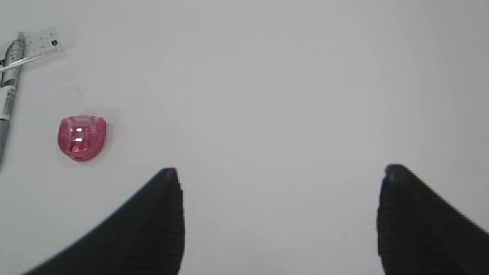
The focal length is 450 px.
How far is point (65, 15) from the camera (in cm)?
47.2
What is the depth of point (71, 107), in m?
0.429
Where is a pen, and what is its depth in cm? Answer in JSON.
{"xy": [15, 53], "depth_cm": 43.9}
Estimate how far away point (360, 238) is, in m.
0.392
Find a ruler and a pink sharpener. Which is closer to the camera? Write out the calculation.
Ruler: pixel (43, 43), depth ≈ 45.0 cm
Pink sharpener: pixel (82, 132), depth ≈ 39.9 cm
Depths: 39.9 < 45.0
Closer: pink sharpener
